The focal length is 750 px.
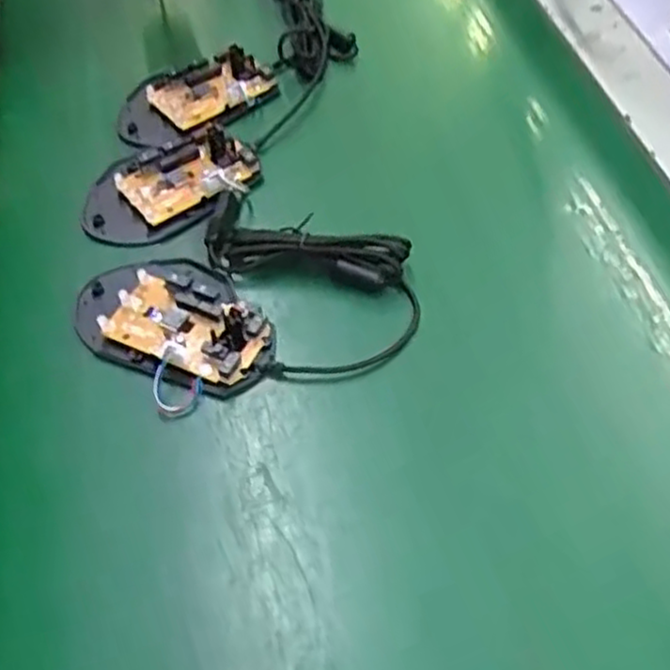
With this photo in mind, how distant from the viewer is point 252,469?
33.9 centimetres

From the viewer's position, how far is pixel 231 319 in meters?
0.37

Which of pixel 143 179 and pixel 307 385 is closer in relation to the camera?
pixel 307 385

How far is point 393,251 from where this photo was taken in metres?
0.40

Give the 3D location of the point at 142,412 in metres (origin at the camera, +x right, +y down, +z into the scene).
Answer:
(-0.096, 0.039, 0.364)

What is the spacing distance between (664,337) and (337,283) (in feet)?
0.55

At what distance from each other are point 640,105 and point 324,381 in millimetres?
288

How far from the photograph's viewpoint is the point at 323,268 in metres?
0.40

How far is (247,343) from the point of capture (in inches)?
14.44

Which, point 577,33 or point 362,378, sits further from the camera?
point 577,33

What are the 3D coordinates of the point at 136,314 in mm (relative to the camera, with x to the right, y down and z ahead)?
(-103, -11, 383)

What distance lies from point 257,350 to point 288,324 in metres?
0.03

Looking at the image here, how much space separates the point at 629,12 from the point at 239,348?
41.5cm

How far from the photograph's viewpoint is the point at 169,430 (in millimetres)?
357

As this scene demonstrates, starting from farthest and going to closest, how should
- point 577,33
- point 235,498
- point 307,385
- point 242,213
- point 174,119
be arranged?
point 577,33, point 174,119, point 242,213, point 307,385, point 235,498

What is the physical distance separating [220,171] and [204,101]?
78 millimetres

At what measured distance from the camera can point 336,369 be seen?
37.0 cm

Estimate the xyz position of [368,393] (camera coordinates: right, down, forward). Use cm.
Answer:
(1.6, 2.9, 36.8)

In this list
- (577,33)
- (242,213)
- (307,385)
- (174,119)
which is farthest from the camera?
(577,33)

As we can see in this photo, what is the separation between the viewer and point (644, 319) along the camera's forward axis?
0.40 m

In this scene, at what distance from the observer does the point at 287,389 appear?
1.195 ft

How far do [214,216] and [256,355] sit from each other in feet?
0.34

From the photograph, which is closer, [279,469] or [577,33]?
[279,469]
